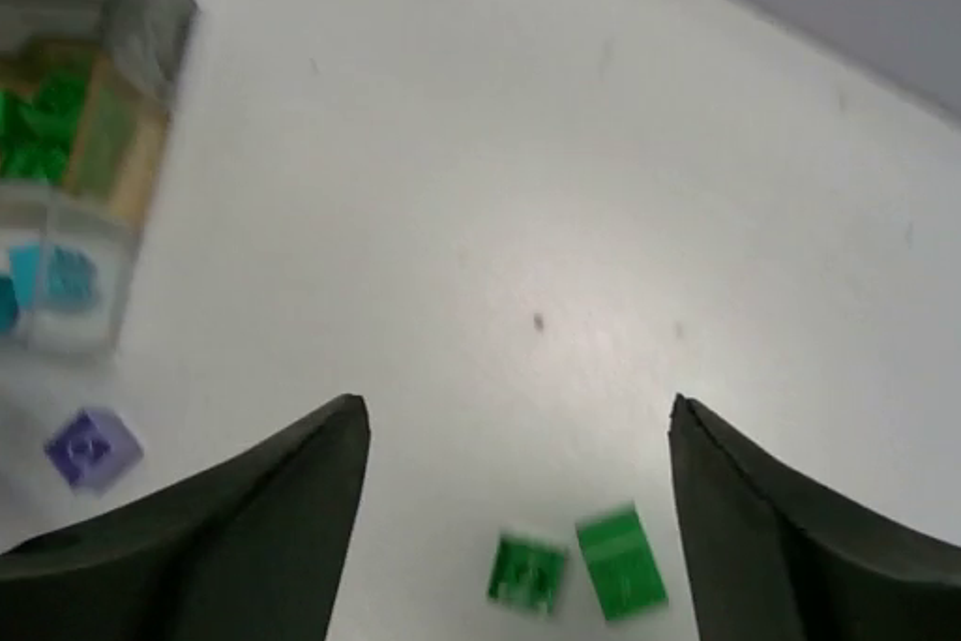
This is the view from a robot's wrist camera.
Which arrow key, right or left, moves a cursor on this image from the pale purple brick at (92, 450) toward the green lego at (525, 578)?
right
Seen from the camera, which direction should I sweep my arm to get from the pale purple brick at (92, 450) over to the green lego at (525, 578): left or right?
right
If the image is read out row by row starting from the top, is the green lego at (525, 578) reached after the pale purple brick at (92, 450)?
yes
